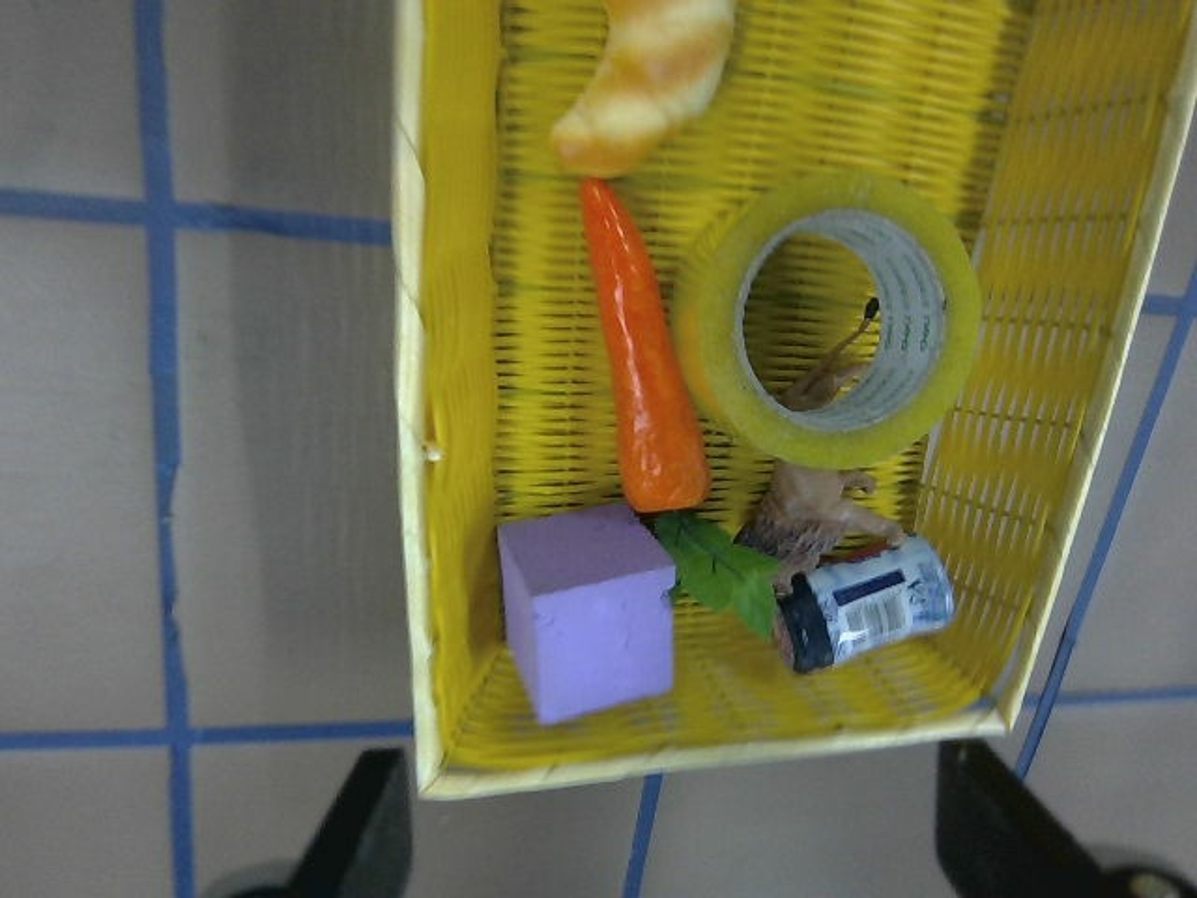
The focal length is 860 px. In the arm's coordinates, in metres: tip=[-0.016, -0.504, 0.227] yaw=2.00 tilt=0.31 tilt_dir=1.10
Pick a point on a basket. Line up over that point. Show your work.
Basket: pixel (1033, 116)
Going straight down, the gripper lands at: (524, 414)
Offset right in the picture ~ 0.219 m
Offset up in the picture ~ 0.118 m
Picture right, in the arm's axes = (cos(yaw), sin(yaw)) = (cos(2.00), sin(2.00)) = (-0.416, 0.909)
Picture up, in the arm's axes = (-sin(yaw), cos(yaw)) = (-0.909, -0.416)
Move = offset right * picture right + offset up * picture up = 0.219 * (-0.416, 0.909) + 0.118 * (-0.909, -0.416) = (-0.198, 0.150) m
Goal = tip + move = (-0.016, -0.504) + (-0.198, 0.150) = (-0.214, -0.354) m
Length of the move = sqrt((-0.198)**2 + 0.150**2) = 0.248 m
Lined up already (within 0.02 m)? 0.248 >= 0.02, so no
